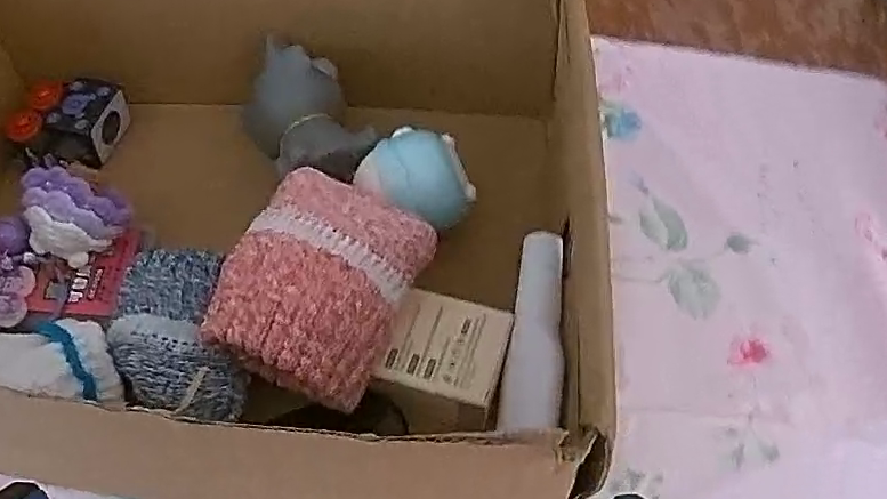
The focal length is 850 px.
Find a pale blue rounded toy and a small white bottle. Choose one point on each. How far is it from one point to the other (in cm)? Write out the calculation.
Pale blue rounded toy: pixel (412, 169), depth ≈ 33.4 cm
Small white bottle: pixel (532, 364), depth ≈ 29.9 cm
Difference across the image ≈ 8.5 cm
Depth difference = 33.4 - 29.9 = 3.5 cm
Straight-line distance = sqrt(difference across the image^2 + depth difference^2) = sqrt(8.5^2 + 3.5^2) = 9.2 cm
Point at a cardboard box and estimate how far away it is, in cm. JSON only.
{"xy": [462, 34], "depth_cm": 36.2}
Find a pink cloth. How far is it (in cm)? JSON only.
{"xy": [792, 370], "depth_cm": 31.4}
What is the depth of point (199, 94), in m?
0.42
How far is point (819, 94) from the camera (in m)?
0.39
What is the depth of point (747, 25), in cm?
42.7
